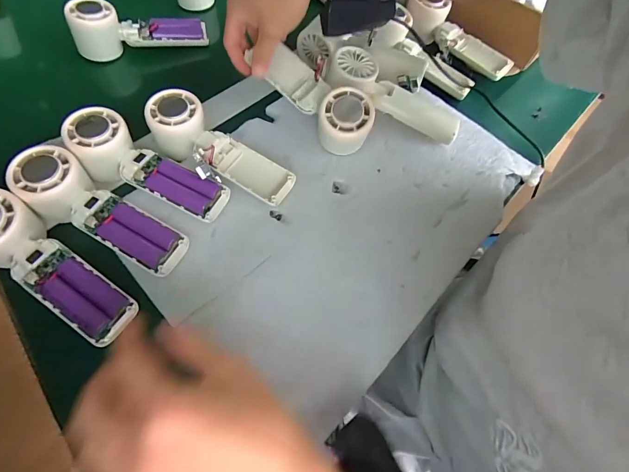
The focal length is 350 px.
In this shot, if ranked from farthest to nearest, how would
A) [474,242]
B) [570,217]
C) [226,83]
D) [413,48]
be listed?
[226,83], [413,48], [474,242], [570,217]

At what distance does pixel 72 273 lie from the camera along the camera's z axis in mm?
293

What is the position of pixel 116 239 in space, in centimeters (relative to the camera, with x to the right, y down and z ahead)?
(-17.5, 0.2, 30.5)

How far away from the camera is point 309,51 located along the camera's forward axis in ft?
1.447

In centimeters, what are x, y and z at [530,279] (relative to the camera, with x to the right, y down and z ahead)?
(15.7, 3.1, 26.8)

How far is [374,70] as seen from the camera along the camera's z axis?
0.387 m

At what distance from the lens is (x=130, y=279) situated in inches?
12.09

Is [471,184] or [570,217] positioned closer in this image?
[570,217]

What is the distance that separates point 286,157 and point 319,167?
3.8 centimetres

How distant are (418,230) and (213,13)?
17.72 inches

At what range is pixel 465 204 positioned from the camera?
1.240ft

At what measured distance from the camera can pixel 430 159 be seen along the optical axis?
1.321 feet

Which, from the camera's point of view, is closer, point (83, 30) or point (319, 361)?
point (319, 361)

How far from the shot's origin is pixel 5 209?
0.918 feet

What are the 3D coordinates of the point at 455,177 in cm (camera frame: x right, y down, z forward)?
(15.5, -6.5, 39.5)

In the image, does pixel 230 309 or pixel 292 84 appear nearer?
pixel 230 309

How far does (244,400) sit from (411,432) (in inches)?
9.48

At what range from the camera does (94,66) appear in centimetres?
45.3

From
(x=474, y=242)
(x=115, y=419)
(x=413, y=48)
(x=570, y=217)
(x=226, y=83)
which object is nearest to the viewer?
(x=115, y=419)

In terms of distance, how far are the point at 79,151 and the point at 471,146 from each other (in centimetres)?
41.4

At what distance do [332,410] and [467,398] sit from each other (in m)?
0.101

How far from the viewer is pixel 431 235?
36.1 cm

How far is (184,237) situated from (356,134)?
7.57 inches
